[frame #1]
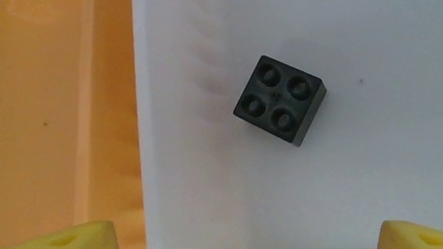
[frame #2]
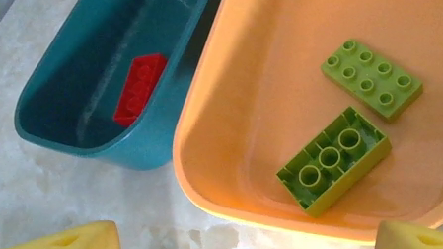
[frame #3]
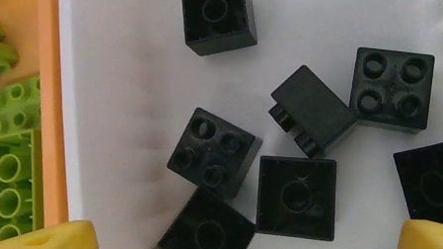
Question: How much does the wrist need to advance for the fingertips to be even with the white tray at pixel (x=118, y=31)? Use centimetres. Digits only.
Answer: 11.0

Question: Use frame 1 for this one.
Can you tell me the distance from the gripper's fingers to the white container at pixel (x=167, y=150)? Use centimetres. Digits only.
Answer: 5.9

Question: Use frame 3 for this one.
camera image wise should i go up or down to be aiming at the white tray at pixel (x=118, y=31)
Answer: up

